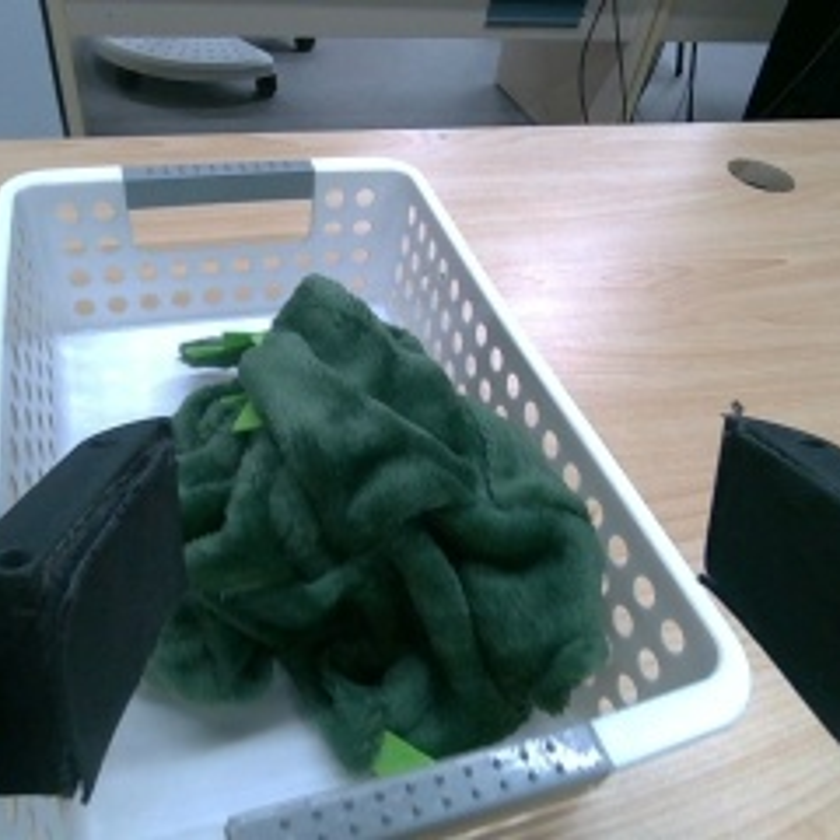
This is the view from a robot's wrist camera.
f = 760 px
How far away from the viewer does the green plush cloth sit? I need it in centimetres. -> 20.9
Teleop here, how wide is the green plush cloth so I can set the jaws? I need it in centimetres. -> 15.7
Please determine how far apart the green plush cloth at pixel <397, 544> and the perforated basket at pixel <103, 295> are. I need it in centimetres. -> 19.7
